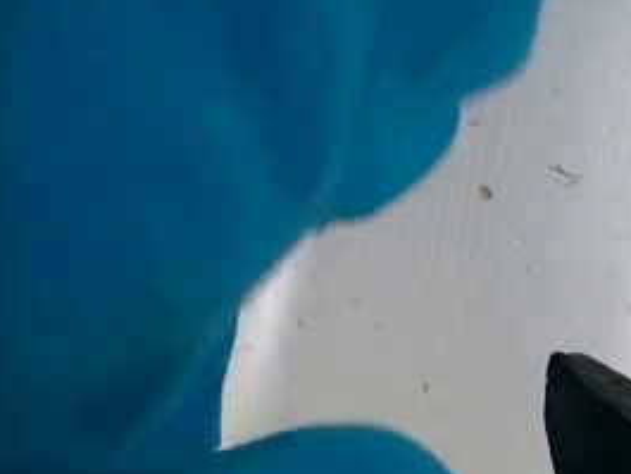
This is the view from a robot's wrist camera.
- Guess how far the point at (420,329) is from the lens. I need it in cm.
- The point at (420,329) sits about 32.4 cm away.
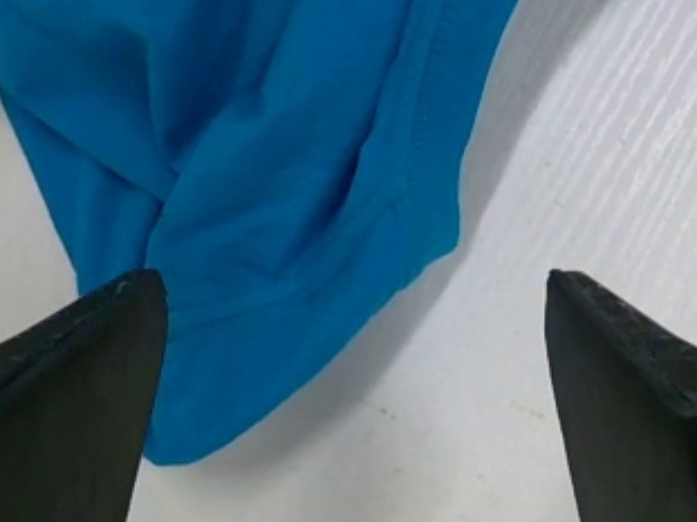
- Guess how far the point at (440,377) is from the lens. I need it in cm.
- The point at (440,377) sits about 25.1 cm away.
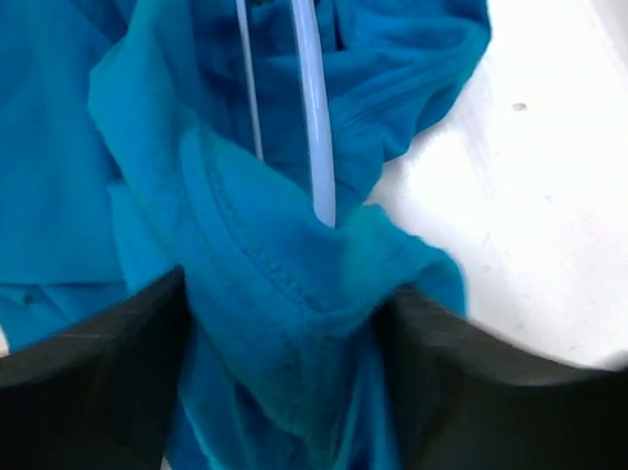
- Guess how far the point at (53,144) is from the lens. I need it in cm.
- The point at (53,144) sits about 21.2 cm away.
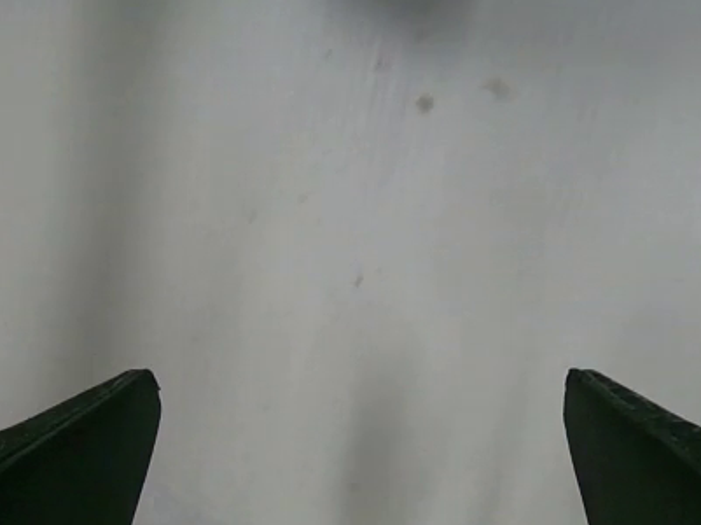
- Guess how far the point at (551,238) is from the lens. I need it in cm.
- The point at (551,238) sits about 25.0 cm away.
